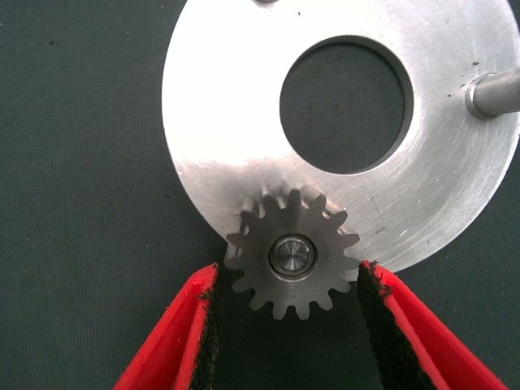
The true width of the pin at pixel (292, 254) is 0.5 inches.
